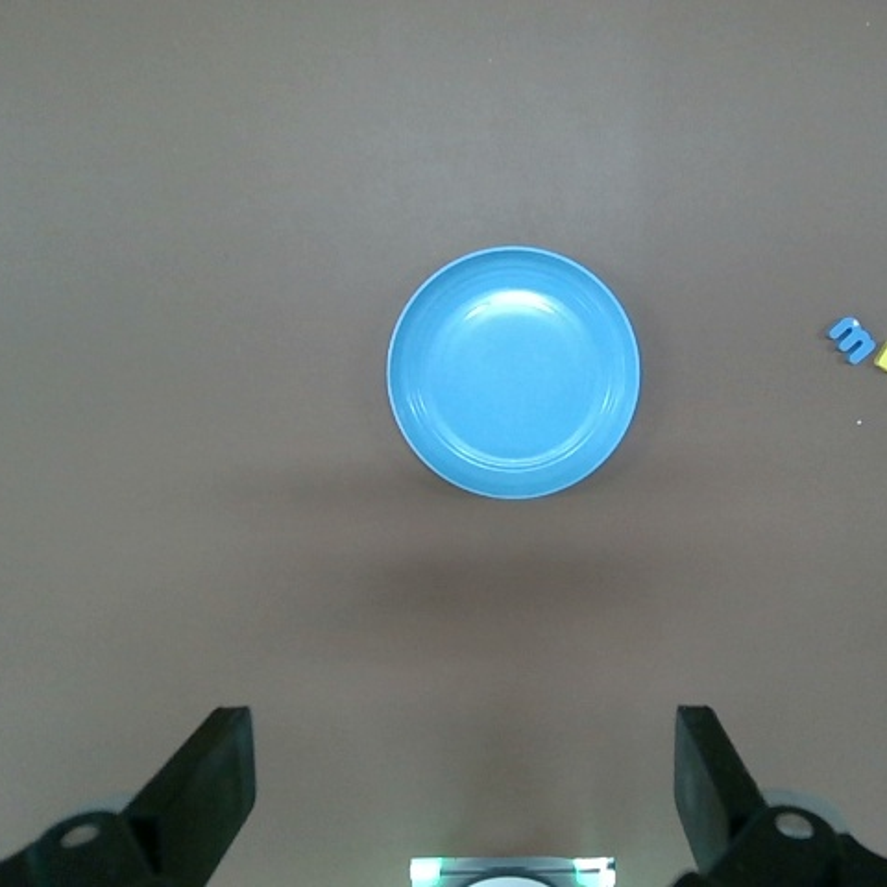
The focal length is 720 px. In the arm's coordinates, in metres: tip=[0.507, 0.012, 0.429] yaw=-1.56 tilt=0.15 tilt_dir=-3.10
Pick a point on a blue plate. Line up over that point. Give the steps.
Blue plate: pixel (512, 359)
Spot straight below the gripper: (496, 403)
Error right in the picture: about 0.013 m
Error up in the picture: about 0.035 m
Picture right, in the arm's axes = (cos(yaw), sin(yaw)) = (cos(-1.56), sin(-1.56)) = (0.011, -1.000)
Picture up, in the arm's axes = (-sin(yaw), cos(yaw)) = (1.000, 0.011)
Move = error right * picture right + error up * picture up = 0.013 * (0.011, -1.000) + 0.035 * (1.000, 0.011) = (0.035, -0.013) m
Target = tip + move = (0.507, 0.012) + (0.035, -0.013) = (0.542, -0.001) m
Distance to move = sqrt(0.035^2 + (-0.013)^2) = 0.037 m
Already lined up (within 0.02 m)? 0.037 >= 0.02, so no
